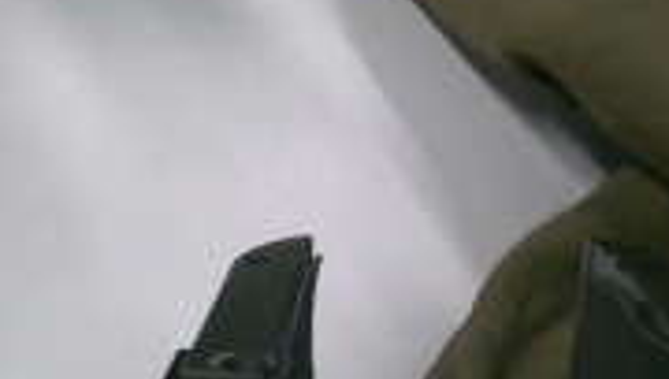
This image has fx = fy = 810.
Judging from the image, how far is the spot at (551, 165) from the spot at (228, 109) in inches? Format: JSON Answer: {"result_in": 3.1}
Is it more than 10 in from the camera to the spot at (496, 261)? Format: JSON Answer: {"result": false}
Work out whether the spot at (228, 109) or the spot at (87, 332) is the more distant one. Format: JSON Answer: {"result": "spot at (228, 109)"}
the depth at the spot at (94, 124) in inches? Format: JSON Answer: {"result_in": 8.0}
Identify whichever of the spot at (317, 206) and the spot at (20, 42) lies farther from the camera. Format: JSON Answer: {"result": "spot at (20, 42)"}
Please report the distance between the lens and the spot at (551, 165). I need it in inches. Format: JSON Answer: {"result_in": 7.1}
